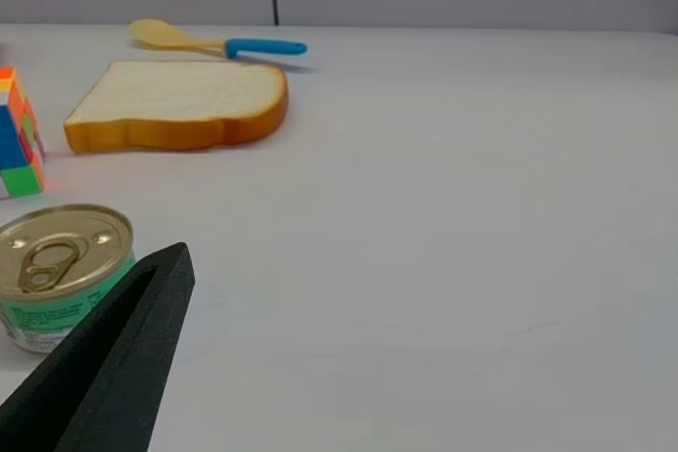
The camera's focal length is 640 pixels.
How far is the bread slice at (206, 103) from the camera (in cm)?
47.9
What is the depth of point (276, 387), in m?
0.301
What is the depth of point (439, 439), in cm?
27.9
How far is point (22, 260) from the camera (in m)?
0.304
